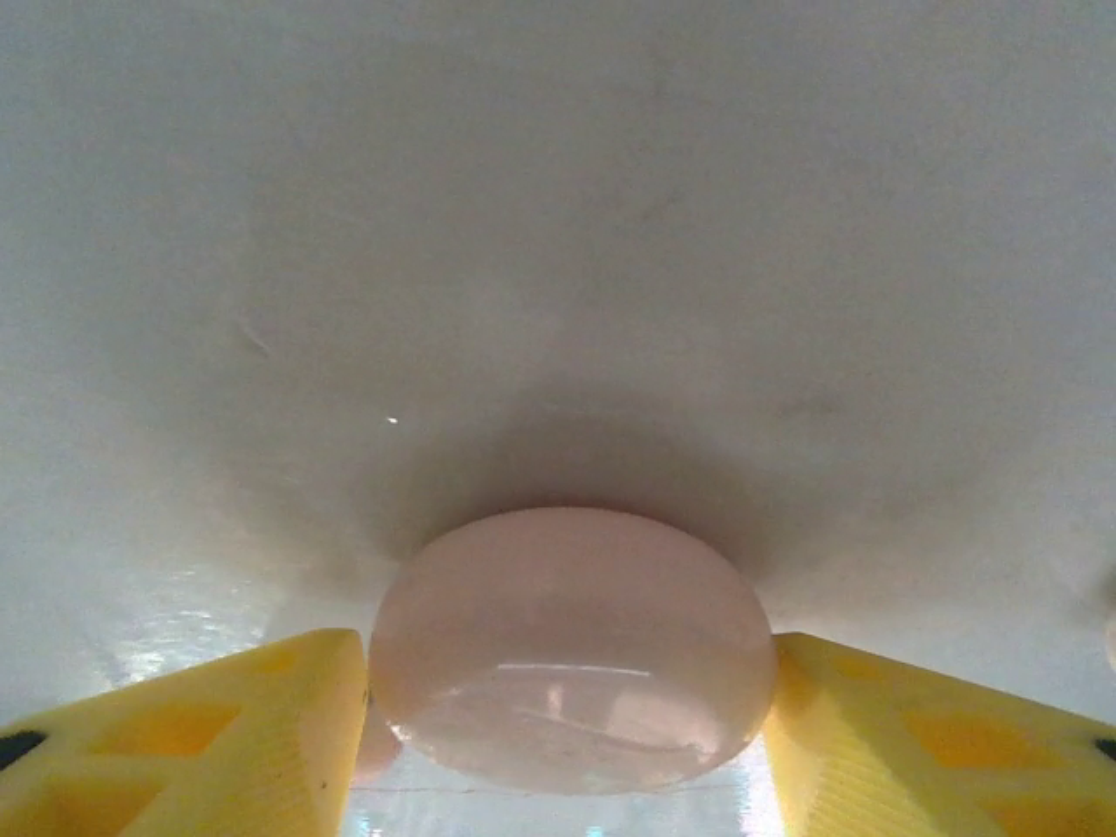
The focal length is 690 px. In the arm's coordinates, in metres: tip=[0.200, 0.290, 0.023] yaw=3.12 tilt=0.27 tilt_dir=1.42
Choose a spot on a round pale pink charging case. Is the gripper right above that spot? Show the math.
Round pale pink charging case: at (564, 649)
Spot straight below the gripper: (564, 664)
Offset right in the picture ≈ 0.000 m
Offset up in the picture ≈ 0.024 m
Picture right, in the arm's axes = (cos(yaw), sin(yaw)) = (cos(3.12), sin(3.12)) = (-1.000, 0.022)
Picture up, in the arm's axes = (-sin(yaw), cos(yaw)) = (-0.022, -1.000)
Move = offset right × picture right + offset up × picture up = 0.000 × (-1.000, 0.022) + 0.024 × (-0.022, -1.000) = (-0.001, -0.024) m
Target = tip + move = (0.200, 0.290) + (-0.001, -0.024) = (0.199, 0.266) m
Length of the move = √((-0.001)² + (-0.024)²) = 0.024 m
Lined up (within 0.02 m)? 0.024 ≥ 0.02, so no
